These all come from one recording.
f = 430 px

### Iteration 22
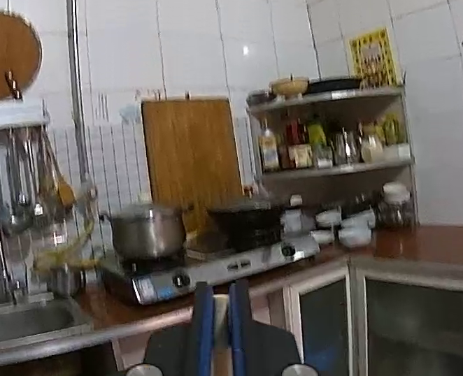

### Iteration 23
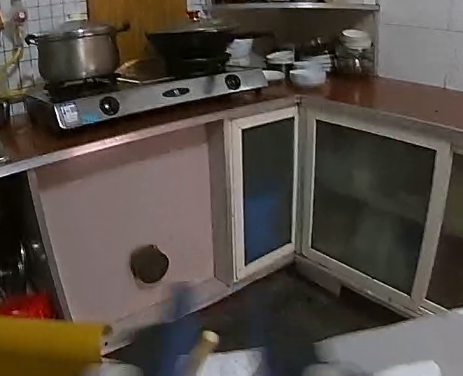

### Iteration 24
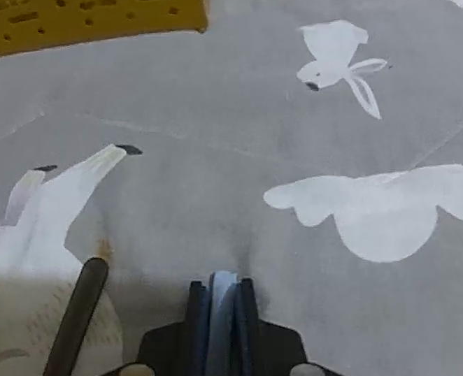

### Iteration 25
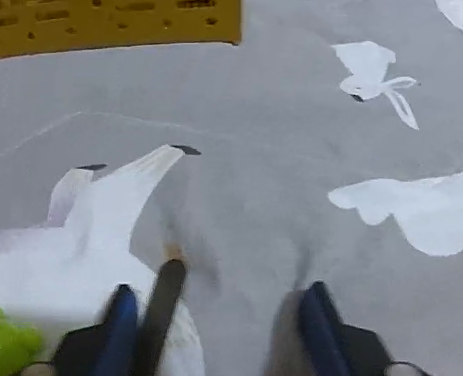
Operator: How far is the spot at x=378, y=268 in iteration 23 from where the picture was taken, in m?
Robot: ~1.41 metres.
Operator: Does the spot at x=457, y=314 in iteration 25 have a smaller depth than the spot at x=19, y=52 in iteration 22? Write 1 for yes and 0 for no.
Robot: 1
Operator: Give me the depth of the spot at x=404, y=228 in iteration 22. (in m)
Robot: ~1.87 metres.
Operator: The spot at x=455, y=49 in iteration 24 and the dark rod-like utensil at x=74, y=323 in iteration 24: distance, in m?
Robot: ~0.21 metres.
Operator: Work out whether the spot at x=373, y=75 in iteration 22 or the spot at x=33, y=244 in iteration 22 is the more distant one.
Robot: The spot at x=373, y=75 in iteration 22.
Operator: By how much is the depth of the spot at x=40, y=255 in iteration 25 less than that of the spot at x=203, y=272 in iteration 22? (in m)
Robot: 1.16 metres.
